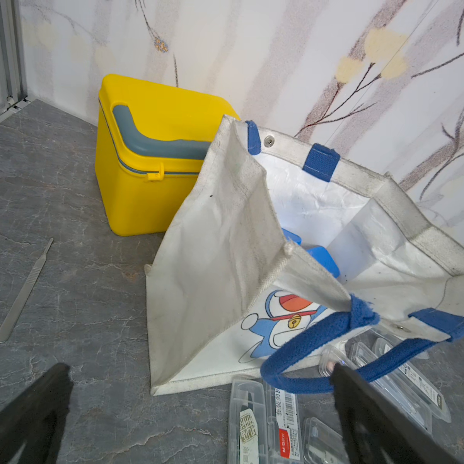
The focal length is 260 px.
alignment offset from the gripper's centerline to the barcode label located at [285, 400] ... 10.3 cm right and 22.7 cm down.
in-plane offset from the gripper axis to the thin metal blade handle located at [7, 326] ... 19.5 cm left and 11.2 cm down.
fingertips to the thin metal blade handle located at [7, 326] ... 26.0 cm.
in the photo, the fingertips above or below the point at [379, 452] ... Above.
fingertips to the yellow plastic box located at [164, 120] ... 28.7 cm.
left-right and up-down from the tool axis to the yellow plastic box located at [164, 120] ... 4.4 cm left and 5.6 cm up.
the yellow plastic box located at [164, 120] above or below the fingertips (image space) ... Above.
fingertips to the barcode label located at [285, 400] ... 28.2 cm.
